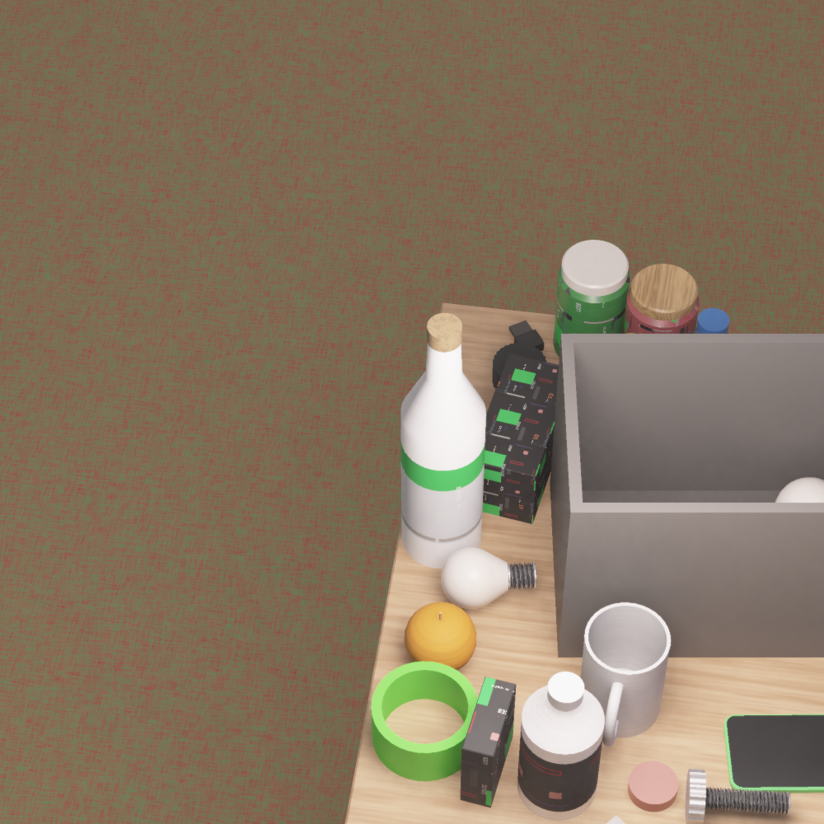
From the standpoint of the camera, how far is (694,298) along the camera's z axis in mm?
2213

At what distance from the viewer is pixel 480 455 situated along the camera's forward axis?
2.06m

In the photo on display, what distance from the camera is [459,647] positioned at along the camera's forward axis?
80.75 inches

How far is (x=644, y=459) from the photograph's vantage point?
7.157 ft

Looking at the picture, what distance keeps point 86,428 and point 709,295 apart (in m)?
1.00

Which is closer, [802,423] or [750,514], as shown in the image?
[750,514]

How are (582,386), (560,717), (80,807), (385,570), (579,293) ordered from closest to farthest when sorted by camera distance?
(560,717)
(582,386)
(579,293)
(80,807)
(385,570)

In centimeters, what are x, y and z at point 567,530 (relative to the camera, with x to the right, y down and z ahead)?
(13.3, 10.1, 197.3)

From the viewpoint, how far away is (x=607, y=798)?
2.01 metres

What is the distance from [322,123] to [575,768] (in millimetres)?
2143

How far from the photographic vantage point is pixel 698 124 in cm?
389.7

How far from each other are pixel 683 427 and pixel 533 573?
0.646 feet

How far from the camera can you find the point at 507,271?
3683 millimetres

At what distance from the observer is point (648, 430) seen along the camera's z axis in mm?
2148

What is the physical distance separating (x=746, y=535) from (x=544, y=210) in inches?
73.46

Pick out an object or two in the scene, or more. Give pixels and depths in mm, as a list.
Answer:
- cap (653, 786): 2000 mm
- bolt (728, 798): 1975 mm

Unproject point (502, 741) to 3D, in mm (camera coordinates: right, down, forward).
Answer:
(77, 282, 1973)

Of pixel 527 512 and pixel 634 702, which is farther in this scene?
pixel 527 512
